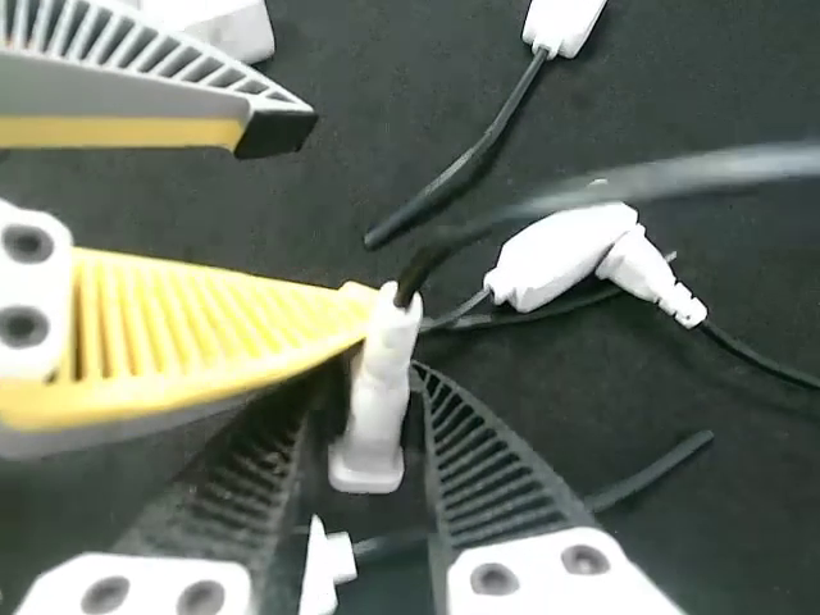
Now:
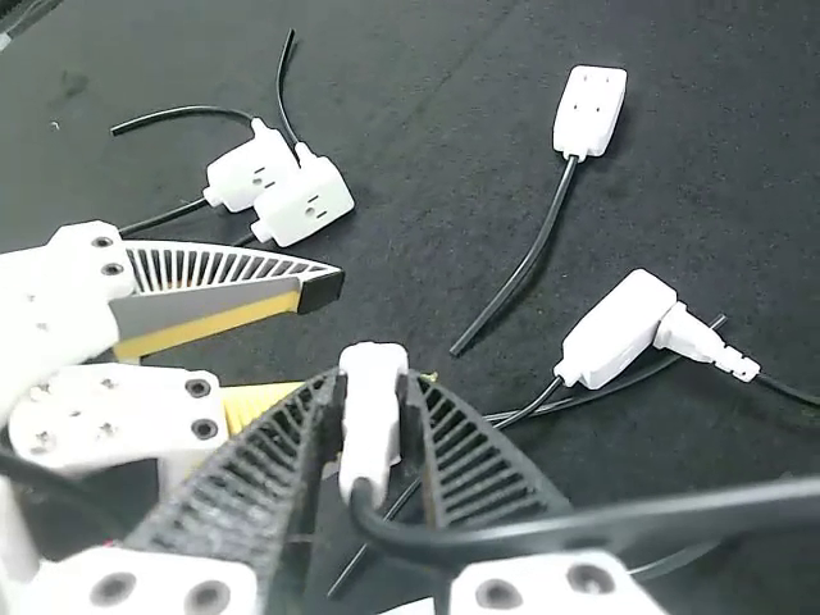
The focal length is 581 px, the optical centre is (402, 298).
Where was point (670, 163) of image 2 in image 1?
[644, 82]
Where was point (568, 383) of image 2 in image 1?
[496, 300]
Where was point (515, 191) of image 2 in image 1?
[471, 73]
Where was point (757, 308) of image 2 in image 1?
[706, 253]
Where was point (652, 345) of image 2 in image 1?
[595, 272]
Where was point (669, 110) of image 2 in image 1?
[652, 26]
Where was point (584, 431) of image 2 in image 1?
[503, 354]
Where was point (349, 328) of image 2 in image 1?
[241, 189]
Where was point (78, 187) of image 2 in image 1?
out of view
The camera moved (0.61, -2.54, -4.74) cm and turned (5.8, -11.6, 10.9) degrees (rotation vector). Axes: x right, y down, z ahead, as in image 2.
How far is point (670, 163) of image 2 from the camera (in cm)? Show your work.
Same point in image 1: (644, 82)
Lens distortion: small
With the camera's turn undone = (644, 82) rotated by (-5.8, 11.6, -10.9) degrees = (738, 72)
Parallax in y = 72 − 163 = -91 px
Pixels from centre = 72 − 298 = -226 px
Depth = (focal length × move down − pixels from centre × move ahead) ÷ parallax = (581 × (-2.54) − (-226) × (-4.74)) ÷ (-91) = (-1475.74 − 1071.24) ÷ (-91) = -2546.98 ÷ (-91) = 28.0 cm
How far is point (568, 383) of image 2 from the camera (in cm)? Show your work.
Same point in image 1: (496, 300)
Lens distortion: small
With the camera's turn undone = (496, 300) rotated by (-5.8, 11.6, -10.9) degrees = (627, 330)
Parallax in x = 627 − 568 = 59 px
Pixels from centre = 627 − 402 = 225 px
Depth = (focal length × move right − pixels from centre × move ahead) ÷ parallax = (581 × 0.61 − 225 × (-4.74)) ÷ 59 = (354.41 − (-1066.5)) ÷ 59 = 1420.91 ÷ 59 = 24.1 cm
